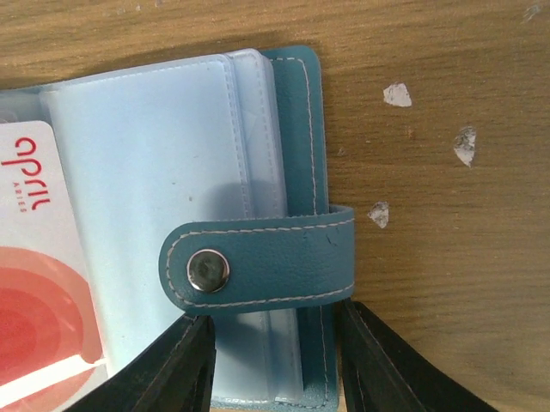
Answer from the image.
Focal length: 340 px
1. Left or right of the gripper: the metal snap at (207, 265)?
left
